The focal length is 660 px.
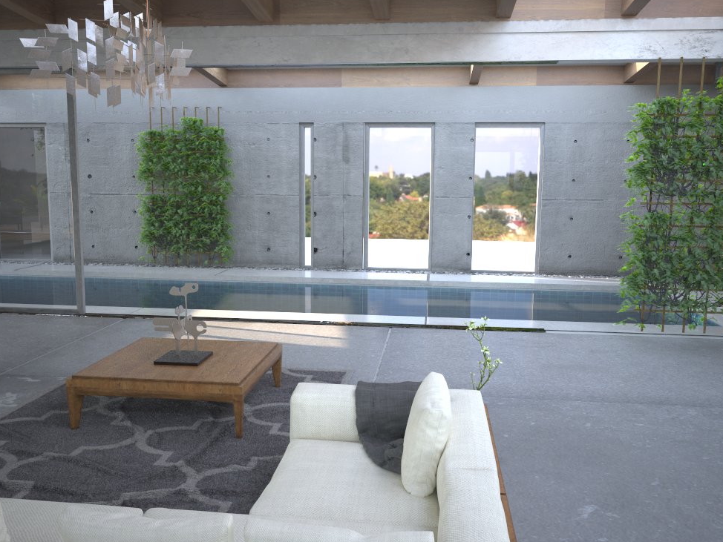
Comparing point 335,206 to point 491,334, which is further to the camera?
point 335,206

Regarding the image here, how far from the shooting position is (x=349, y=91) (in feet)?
35.7

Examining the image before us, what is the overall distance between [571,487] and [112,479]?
237 centimetres

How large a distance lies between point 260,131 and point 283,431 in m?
7.92

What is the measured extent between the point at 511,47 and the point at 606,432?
3954 mm

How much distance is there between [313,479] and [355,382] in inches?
91.6

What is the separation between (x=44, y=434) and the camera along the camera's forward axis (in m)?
3.99

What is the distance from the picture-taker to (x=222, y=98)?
11.1 meters

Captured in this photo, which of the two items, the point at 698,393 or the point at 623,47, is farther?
the point at 623,47

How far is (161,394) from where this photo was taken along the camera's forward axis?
3970 mm

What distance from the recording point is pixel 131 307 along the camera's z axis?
7959 millimetres

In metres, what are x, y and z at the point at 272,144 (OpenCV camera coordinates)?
(-1.50, -2.15, 11.14)

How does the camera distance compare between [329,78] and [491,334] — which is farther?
[329,78]

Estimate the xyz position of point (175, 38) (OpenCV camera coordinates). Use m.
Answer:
(-1.93, -2.42, 6.81)

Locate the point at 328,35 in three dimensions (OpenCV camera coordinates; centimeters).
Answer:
(-33, -238, 662)

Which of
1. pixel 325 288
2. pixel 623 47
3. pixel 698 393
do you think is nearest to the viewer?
pixel 698 393

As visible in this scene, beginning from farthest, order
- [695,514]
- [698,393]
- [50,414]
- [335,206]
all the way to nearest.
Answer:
1. [335,206]
2. [698,393]
3. [50,414]
4. [695,514]

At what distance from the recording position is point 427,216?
1109 centimetres

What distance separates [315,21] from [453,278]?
5020mm

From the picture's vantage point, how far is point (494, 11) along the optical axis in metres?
6.41

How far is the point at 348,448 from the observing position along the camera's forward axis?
309cm

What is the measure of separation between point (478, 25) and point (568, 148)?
473 centimetres

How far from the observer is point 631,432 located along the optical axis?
4.15 meters
